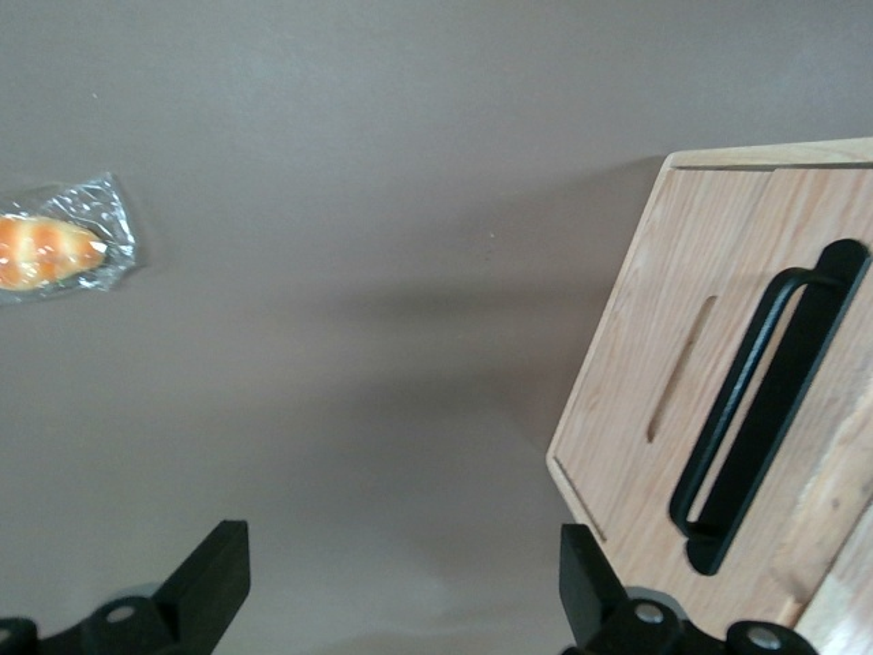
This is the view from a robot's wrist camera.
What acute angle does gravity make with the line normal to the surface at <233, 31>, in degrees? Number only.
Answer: 0
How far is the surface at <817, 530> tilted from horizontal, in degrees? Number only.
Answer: 72
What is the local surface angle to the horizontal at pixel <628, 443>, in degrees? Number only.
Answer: 87
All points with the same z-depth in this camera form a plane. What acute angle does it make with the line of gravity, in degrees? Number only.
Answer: 72
